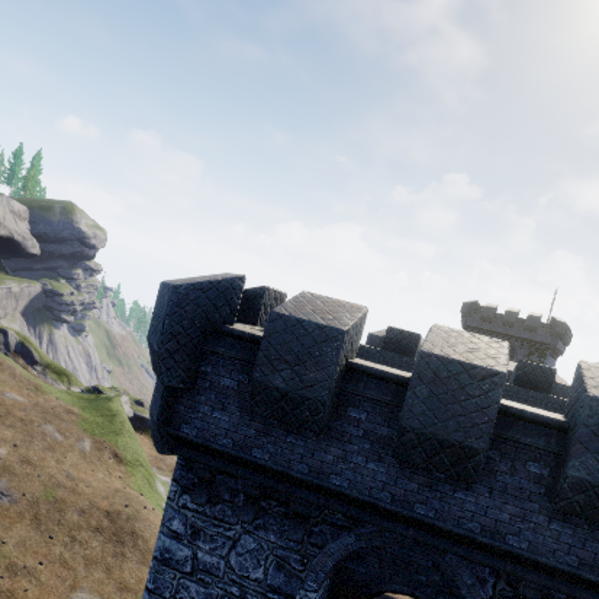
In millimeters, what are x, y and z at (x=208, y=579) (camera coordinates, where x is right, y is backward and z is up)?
(-1732, -8704, -5448)

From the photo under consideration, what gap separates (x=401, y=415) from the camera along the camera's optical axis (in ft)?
22.6

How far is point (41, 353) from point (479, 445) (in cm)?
6051

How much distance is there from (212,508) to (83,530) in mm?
24748

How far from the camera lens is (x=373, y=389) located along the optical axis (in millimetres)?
7547

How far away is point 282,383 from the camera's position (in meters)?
7.61

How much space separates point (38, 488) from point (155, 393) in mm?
27357

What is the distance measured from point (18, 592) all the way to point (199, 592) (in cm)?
2097

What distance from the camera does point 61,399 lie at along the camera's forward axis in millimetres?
43656

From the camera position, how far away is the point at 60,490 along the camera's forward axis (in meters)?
31.1

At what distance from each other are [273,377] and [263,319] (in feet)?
12.2

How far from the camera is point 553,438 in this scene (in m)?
6.50

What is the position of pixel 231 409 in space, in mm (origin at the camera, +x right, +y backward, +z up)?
(-1184, -8441, -2056)

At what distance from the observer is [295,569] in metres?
8.13

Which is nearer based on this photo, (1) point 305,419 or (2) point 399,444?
(2) point 399,444

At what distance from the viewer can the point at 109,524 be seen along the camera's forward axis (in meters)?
29.5

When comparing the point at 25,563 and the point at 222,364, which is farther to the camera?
the point at 25,563

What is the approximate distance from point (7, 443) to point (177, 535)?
101 feet

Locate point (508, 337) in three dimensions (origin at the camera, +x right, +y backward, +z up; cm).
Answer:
(2412, -5047, -457)

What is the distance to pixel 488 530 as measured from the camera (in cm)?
665

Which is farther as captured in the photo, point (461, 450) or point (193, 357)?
point (193, 357)

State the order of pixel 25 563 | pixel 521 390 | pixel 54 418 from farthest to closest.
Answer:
pixel 54 418
pixel 25 563
pixel 521 390

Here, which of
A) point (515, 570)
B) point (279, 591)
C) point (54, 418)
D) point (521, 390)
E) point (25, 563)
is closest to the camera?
point (515, 570)
